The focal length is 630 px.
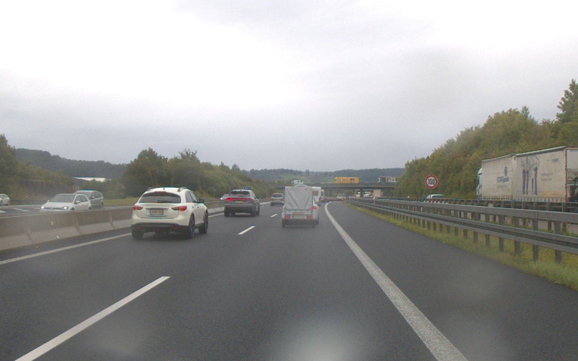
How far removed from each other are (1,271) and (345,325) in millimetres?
7488

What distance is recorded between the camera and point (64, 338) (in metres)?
6.61

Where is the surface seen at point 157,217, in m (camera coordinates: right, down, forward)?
(-4.06, 1.09, 19.48)

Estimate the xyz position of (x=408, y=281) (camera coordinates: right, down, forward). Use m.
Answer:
(2.12, 1.71, 10.94)

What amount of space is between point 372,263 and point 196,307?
608 cm

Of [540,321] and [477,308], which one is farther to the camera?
[477,308]

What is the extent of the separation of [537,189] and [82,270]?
32332 millimetres

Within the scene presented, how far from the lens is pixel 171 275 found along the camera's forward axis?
1163cm

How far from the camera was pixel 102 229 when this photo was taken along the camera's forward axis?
22672 millimetres

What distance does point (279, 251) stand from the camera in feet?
53.9

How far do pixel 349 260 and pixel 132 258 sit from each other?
498 cm

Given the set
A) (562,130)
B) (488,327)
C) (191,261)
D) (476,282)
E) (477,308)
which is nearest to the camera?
(488,327)

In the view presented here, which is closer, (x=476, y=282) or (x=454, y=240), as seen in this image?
(x=476, y=282)

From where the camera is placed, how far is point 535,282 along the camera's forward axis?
10800mm

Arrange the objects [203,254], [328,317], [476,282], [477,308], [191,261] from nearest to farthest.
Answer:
[328,317] < [477,308] < [476,282] < [191,261] < [203,254]

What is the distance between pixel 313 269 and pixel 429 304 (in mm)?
4248

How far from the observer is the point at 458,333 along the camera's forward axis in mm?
6880

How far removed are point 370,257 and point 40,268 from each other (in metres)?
7.27

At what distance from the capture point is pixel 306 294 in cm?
951

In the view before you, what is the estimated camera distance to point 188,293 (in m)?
9.60

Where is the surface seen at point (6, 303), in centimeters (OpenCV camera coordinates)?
(-381, 158, 859)

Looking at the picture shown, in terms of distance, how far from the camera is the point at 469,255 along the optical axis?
51.8 feet

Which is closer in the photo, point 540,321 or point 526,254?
point 540,321
